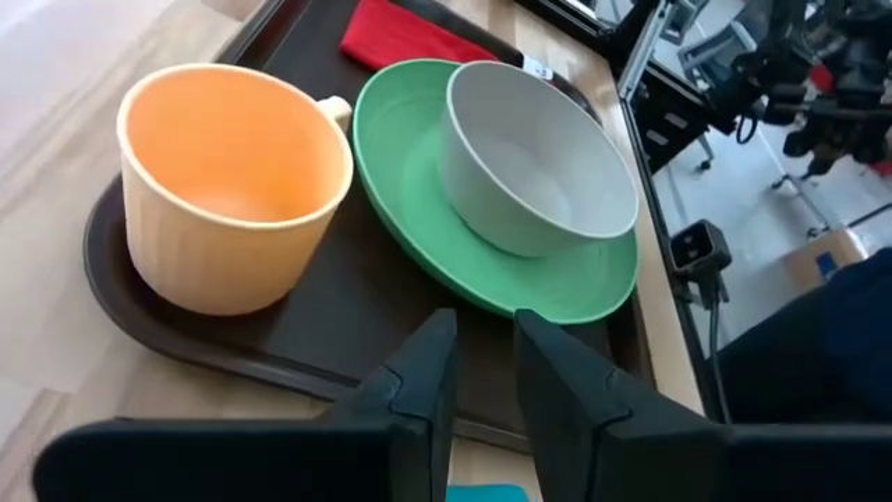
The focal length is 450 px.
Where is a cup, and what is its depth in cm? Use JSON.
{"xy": [237, 169], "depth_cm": 23.5}
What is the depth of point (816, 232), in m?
3.324
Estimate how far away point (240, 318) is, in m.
0.229
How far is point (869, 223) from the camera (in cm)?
297.0
